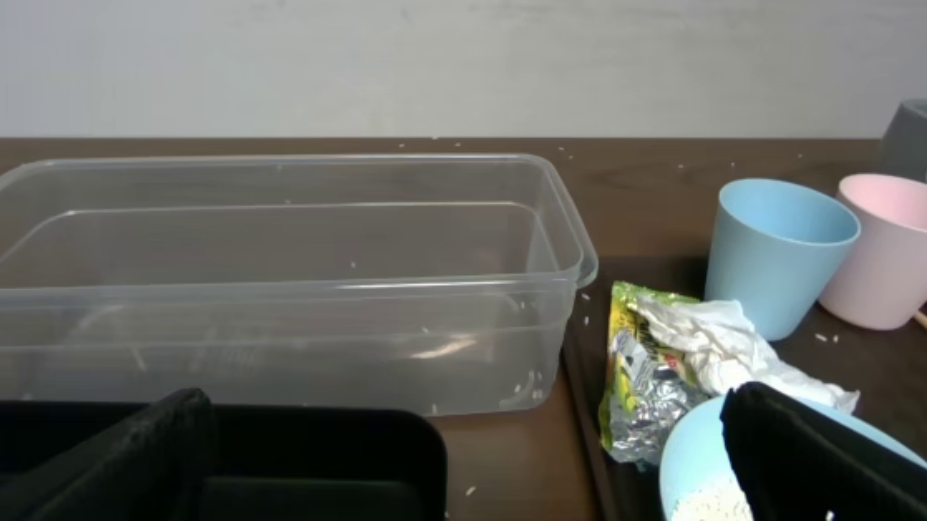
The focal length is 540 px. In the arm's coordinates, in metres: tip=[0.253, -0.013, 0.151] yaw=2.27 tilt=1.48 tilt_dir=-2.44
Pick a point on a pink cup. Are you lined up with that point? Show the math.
Pink cup: pixel (926, 244)
Going straight down, the gripper lands: below the image
Gap right in the image ≈ 0.259 m
Gap up in the image ≈ 0.188 m
Image right, in the arm's axes = (cos(yaw), sin(yaw)) = (cos(2.27), sin(2.27)) = (-0.644, 0.765)
Image up, in the arm's axes = (-sin(yaw), cos(yaw)) = (-0.765, -0.644)
Move = gap right · image right + gap up · image up = 0.259 · (-0.644, 0.765) + 0.188 · (-0.765, -0.644) = (-0.311, 0.077) m
Target = tip + move = (0.253, -0.013) + (-0.311, 0.077) = (-0.058, 0.064) m
Distance to move = √((-0.311)² + 0.077²) = 0.320 m
Lined up (within 0.02 m)? 0.320 ≥ 0.02, so no
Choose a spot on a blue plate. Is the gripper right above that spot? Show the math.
Blue plate: pixel (694, 463)
Going straight down, the gripper lands: below the image
Gap right in the image ≈ 0.099 m
Gap up in the image ≈ 0.076 m
Image right, in the arm's axes = (cos(yaw), sin(yaw)) = (cos(2.27), sin(2.27)) = (-0.644, 0.765)
Image up, in the arm's axes = (-sin(yaw), cos(yaw)) = (-0.765, -0.644)
Move = gap right · image right + gap up · image up = 0.099 · (-0.644, 0.765) + 0.076 · (-0.765, -0.644) = (-0.122, 0.027) m
Target = tip + move = (0.253, -0.013) + (-0.122, 0.027) = (0.131, 0.014) m
Distance to move = √((-0.122)² + 0.027²) = 0.125 m
Lined up (within 0.02 m)? 0.125 ≥ 0.02, so no
